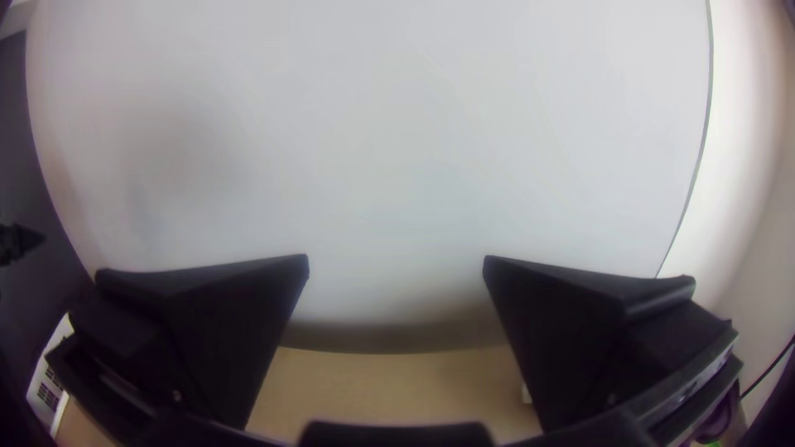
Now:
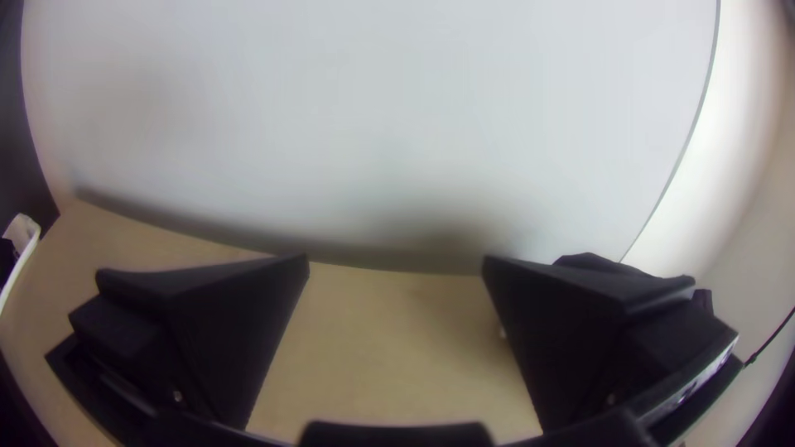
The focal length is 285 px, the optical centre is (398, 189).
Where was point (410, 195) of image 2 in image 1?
[432, 279]
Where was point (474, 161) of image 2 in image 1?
[487, 240]
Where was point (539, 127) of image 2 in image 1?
[544, 193]
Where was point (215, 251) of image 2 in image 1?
hidden
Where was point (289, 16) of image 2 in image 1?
[280, 142]
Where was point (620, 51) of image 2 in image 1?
[616, 89]
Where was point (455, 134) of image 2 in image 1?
[463, 221]
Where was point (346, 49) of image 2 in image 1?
[341, 166]
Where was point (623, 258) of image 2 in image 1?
[656, 276]
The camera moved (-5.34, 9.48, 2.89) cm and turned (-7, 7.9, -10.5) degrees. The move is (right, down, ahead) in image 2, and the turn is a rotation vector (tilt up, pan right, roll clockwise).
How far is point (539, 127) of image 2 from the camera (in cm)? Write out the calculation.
Match in image 1: (544, 193)
Lens distortion: too large to triangulate
Depth by eye ≈ 41.8 cm
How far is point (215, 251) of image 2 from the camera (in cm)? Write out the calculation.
Match in image 1: hidden, so can't triangulate
Depth by eye ≈ 39.0 cm
